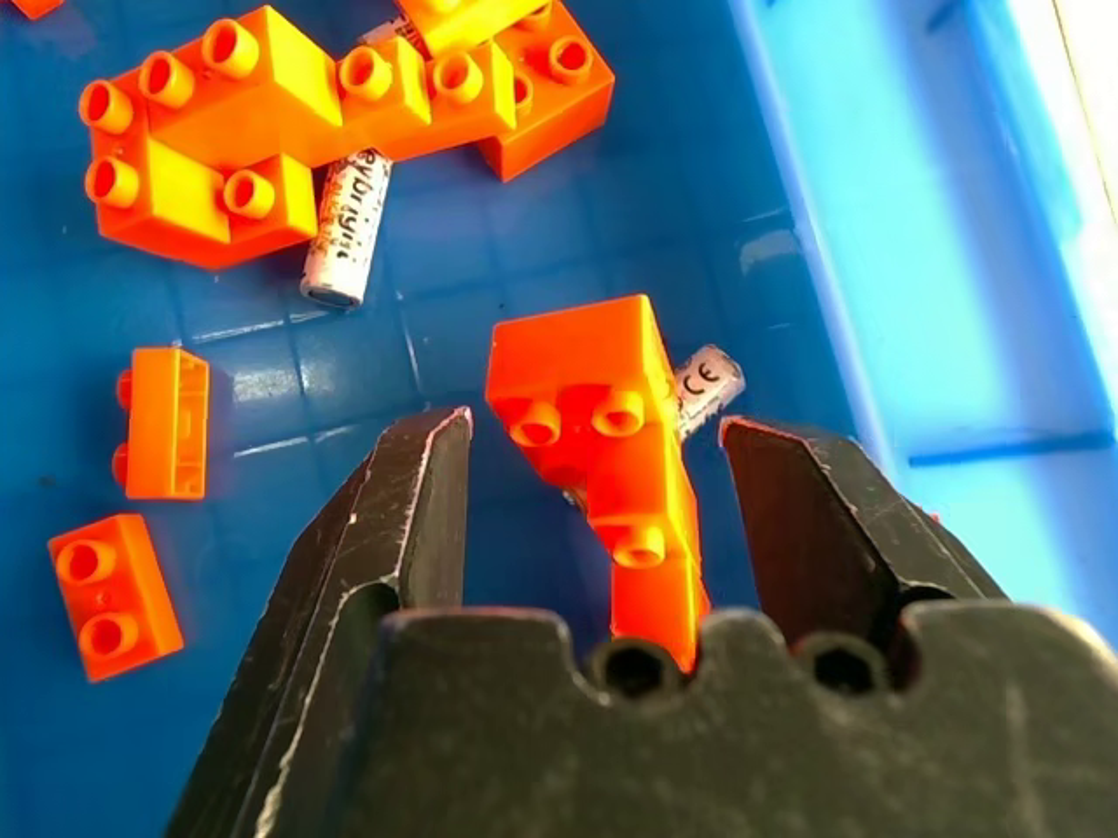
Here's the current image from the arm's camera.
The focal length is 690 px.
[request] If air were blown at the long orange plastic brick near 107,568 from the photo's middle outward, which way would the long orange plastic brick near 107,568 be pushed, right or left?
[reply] left
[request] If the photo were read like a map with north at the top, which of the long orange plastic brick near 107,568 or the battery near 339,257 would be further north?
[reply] the battery
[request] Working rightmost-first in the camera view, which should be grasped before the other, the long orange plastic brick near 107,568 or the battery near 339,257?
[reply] the battery
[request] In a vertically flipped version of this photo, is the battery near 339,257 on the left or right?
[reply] left
